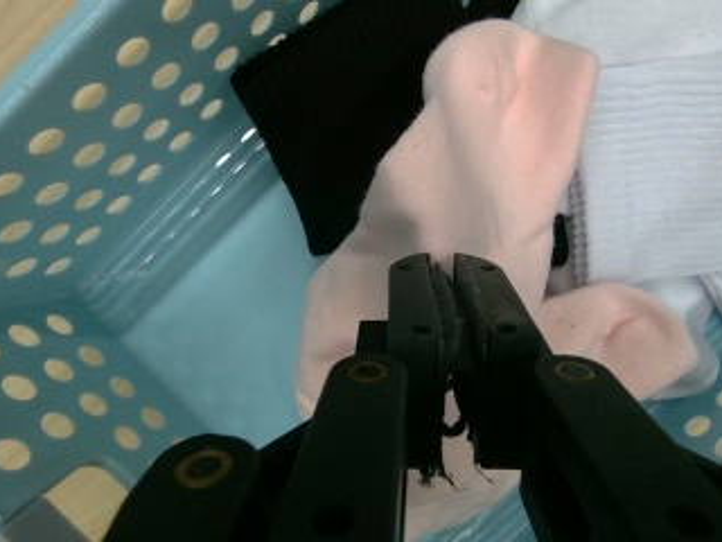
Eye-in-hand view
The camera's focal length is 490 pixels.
measured depth of the spot at <357, 281>	5.5 inches
which farther the spot at <569, 308> vs the pink sock at <463, 204>	the spot at <569, 308>
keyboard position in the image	can't see any keyboard
the spot at <102, 247> z distance from camera	7.2 inches
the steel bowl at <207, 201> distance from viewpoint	not found
